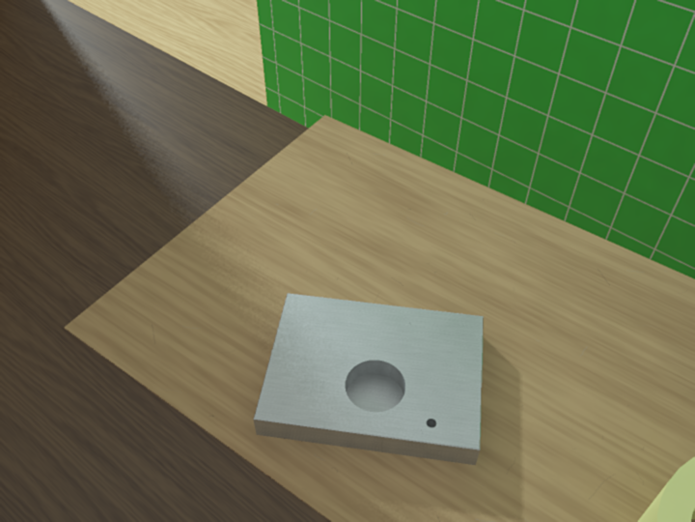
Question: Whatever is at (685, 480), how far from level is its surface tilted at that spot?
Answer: roughly 0°

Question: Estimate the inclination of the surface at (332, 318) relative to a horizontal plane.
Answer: roughly 0°

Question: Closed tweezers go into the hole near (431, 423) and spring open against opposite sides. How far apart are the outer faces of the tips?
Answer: roughly 0.5 cm

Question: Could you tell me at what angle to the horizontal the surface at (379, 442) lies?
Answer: roughly 90°

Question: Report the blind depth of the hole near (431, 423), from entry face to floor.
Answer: roughly 0.6 cm

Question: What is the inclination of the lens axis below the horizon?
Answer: roughly 48°

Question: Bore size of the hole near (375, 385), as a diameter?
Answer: roughly 3.2 cm

